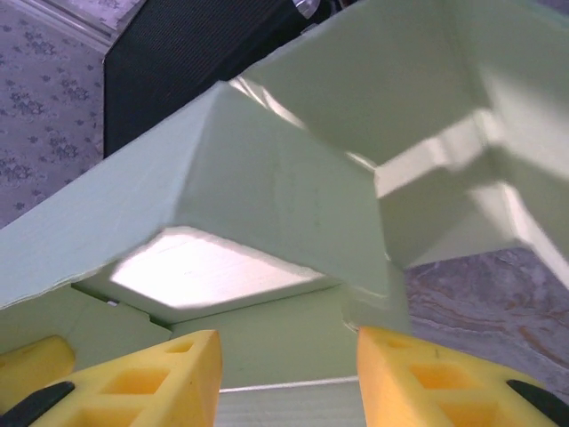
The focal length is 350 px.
Are the camera and the spot at pixel (509, 299) separated by more than 70 millimetres? Reply YES or NO.
YES

Are the camera and the spot at pixel (178, 342) separated by more than 60 millimetres? Reply YES or NO.
YES

Are the camera and the spot at pixel (166, 13) separated by more than 800 millimetres? Reply YES or NO.
NO

Are the camera and the spot at pixel (147, 284) separated by more than 75 millimetres? Reply YES or NO.
YES

Are the camera and the spot at pixel (15, 402) separated by more than 200 millimetres? Reply YES or NO.
NO

Are the camera and the spot at pixel (483, 273) separated by more than 300 millimetres? Reply YES or NO.
NO

From where this photo was taken, how far away is the spot at pixel (166, 314)?
It's roughly 183 millimetres from the lens.

